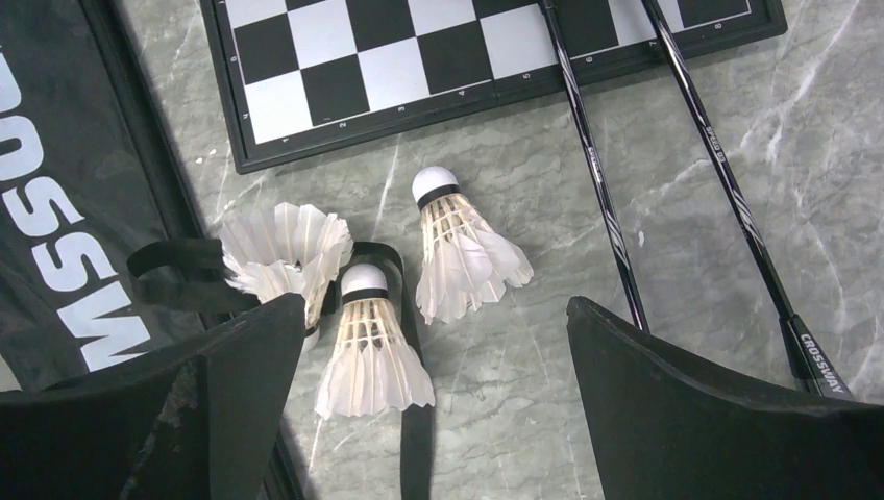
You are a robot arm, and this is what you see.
the long dark tube at (817, 379) along-axis distance ahead of gripper:
1.4 cm
TCP lateral offset to the chessboard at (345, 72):
Left by 5.6 cm
the white shuttlecock at (375, 379) distance (gripper tips):
9.5 cm
gripper advance to level with the chessboard:
16.5 cm
the long dark tube at (817, 379) lateral displacement relative to the gripper:
Right by 19.2 cm
